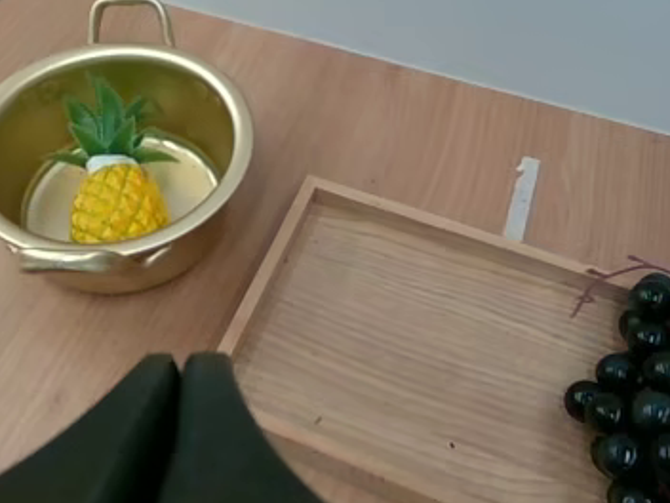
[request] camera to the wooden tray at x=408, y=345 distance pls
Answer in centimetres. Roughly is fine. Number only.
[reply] 42
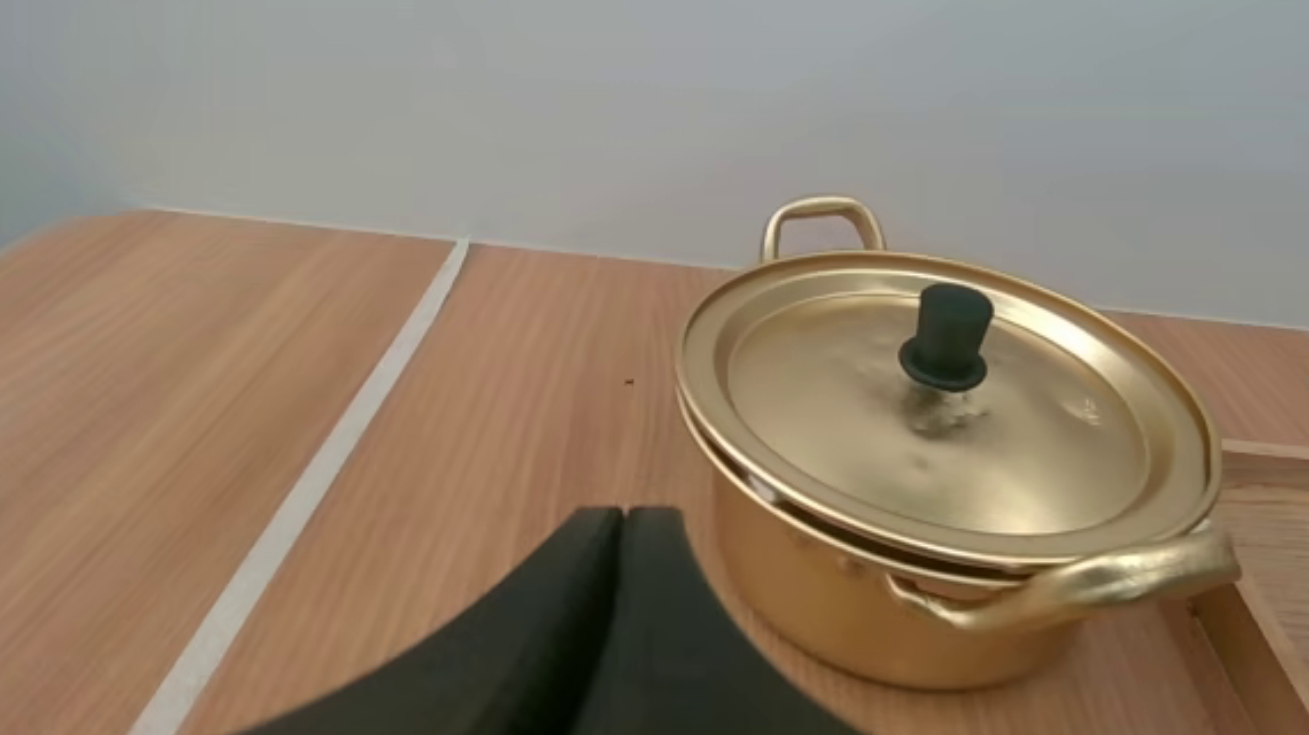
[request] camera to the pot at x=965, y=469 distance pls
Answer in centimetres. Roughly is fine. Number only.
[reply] 25
